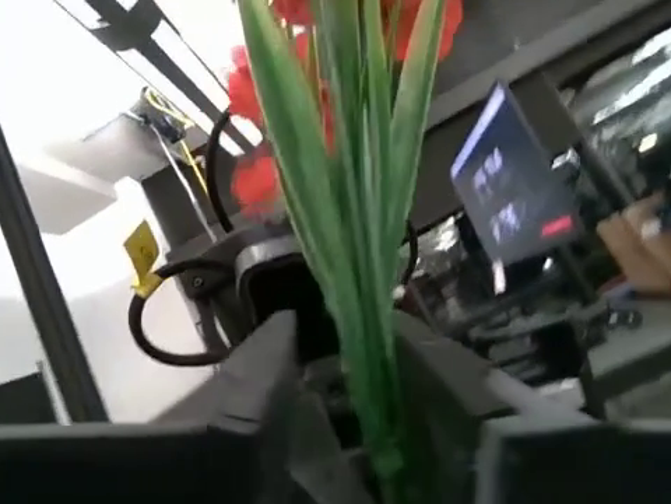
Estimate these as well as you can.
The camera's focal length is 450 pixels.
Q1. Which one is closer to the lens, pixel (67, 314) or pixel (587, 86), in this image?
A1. pixel (67, 314)

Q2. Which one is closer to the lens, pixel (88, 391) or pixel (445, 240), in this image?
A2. pixel (88, 391)

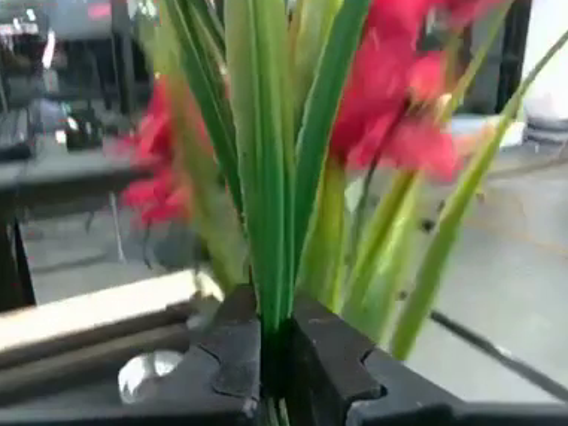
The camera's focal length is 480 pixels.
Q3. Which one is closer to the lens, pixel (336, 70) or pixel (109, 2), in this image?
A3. pixel (336, 70)

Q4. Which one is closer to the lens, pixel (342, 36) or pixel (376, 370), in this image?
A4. pixel (376, 370)

